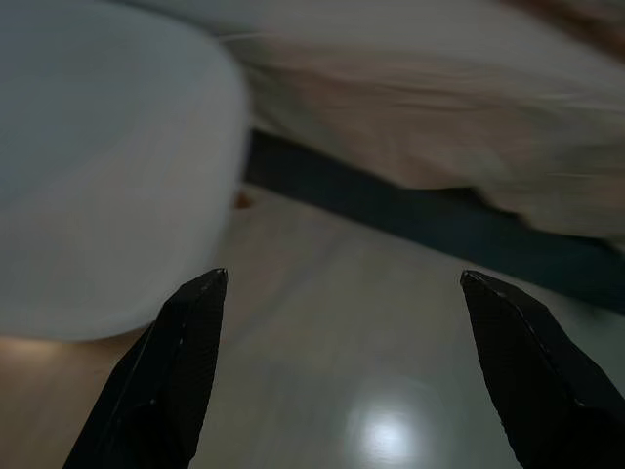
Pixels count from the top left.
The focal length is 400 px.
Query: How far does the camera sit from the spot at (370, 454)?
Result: Maybe 68.0 cm.
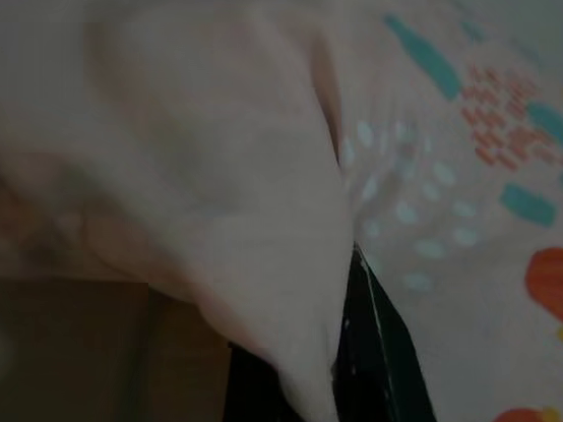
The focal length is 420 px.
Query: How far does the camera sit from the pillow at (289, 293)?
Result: Maybe 6.7 cm.
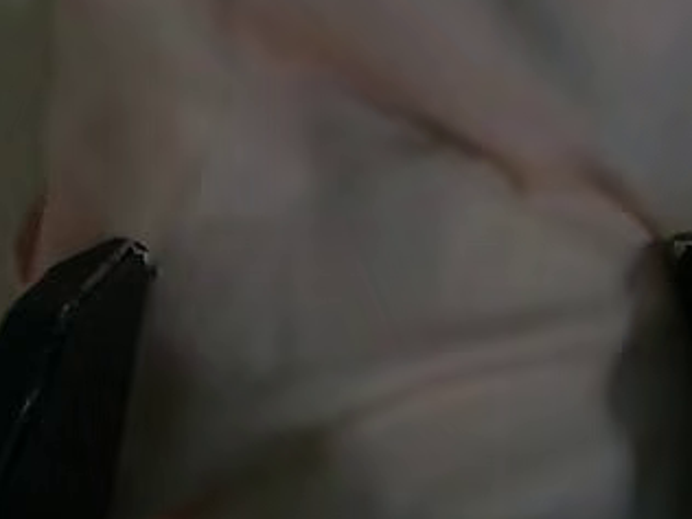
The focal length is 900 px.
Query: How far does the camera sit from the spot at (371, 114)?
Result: Maybe 10.6 cm.
